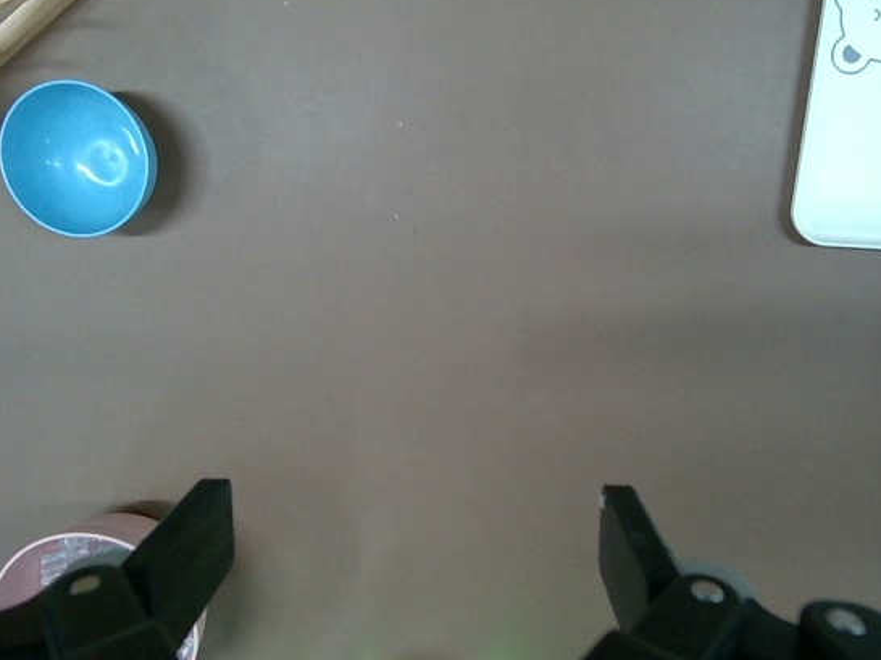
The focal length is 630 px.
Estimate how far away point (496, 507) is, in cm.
64.0
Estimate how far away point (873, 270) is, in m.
0.588
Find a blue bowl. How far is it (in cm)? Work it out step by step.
Location: (76, 150)
Opposite edges: (22, 210), (125, 107)
Size in pixels = √((125 - 22)² + (210 - 107)²) = 146 px
True size ≈ 12.9 cm
Distance from the camera = focal length · true size / size in pixels = 630 · 12.9 / 146 = 55.7 cm
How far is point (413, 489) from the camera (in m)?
0.640
